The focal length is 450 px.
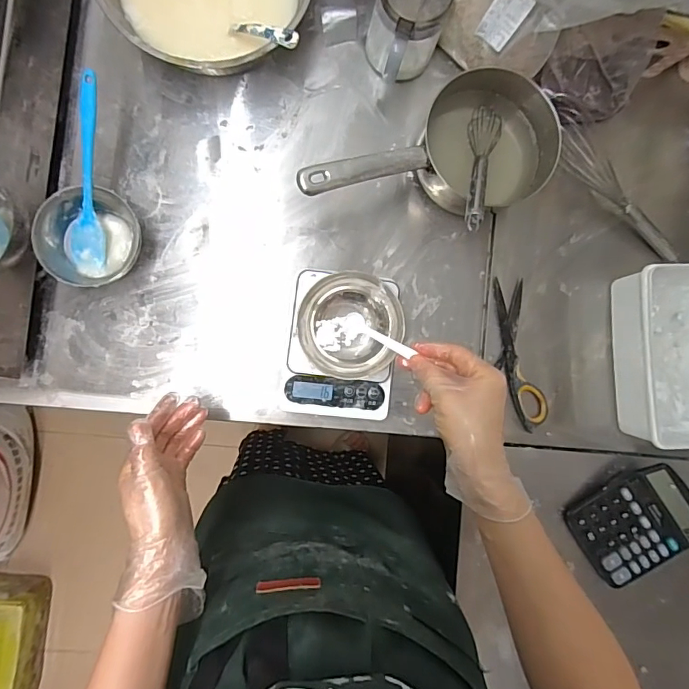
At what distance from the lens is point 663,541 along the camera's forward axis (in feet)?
1.94

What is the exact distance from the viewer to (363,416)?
0.56 metres

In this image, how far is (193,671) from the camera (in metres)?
0.41

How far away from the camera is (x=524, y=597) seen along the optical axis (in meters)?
0.37

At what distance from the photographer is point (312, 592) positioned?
0.46 metres

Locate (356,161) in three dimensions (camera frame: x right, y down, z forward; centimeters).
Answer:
(1.3, -19.6, 47.4)

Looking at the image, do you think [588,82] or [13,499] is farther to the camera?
[13,499]

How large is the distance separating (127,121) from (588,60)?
576 mm

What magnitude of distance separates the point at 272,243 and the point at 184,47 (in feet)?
0.80

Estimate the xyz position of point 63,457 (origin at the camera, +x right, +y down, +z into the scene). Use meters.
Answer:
(-0.821, 0.328, 1.334)

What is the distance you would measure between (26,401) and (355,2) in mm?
638

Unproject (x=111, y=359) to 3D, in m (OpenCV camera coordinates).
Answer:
(-0.284, 0.017, 0.550)

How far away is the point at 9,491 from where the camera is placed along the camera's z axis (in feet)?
3.70

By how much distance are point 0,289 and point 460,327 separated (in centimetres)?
55.1

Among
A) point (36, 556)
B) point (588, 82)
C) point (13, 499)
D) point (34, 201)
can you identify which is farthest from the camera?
point (36, 556)

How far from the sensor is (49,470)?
131.5 centimetres

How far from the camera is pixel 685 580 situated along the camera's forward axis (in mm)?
617

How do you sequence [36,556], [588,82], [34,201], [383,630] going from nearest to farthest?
[383,630] → [34,201] → [588,82] → [36,556]

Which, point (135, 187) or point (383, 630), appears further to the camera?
point (135, 187)

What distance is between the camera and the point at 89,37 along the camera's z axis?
0.55m

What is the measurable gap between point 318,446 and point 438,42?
1073mm

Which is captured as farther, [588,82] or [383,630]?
[588,82]

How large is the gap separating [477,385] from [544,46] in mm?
431
